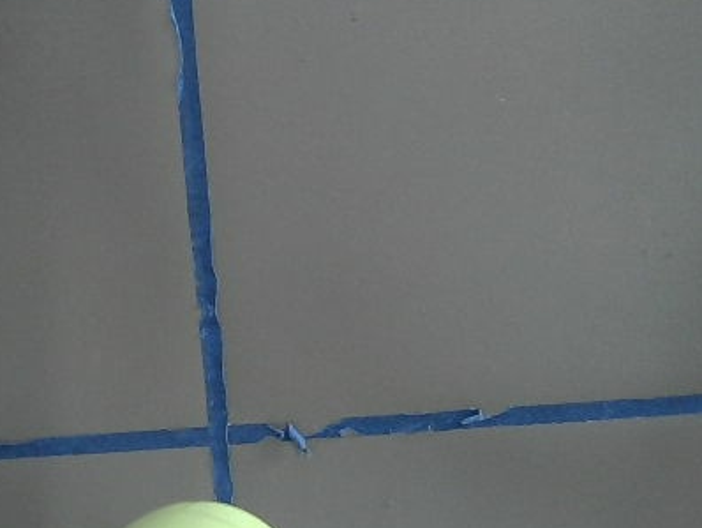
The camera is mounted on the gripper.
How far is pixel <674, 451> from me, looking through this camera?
about 16 inches
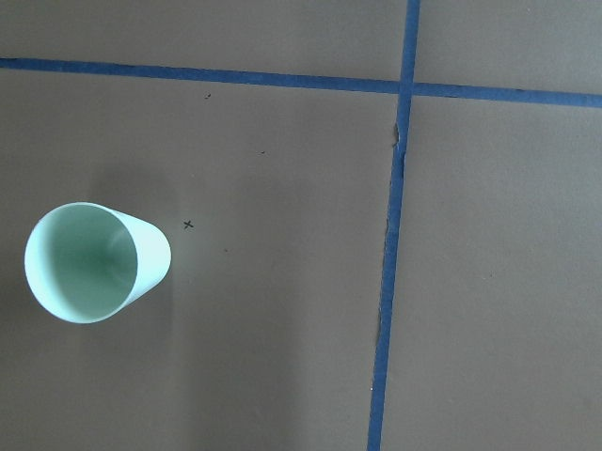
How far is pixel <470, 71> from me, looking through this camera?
about 13 inches
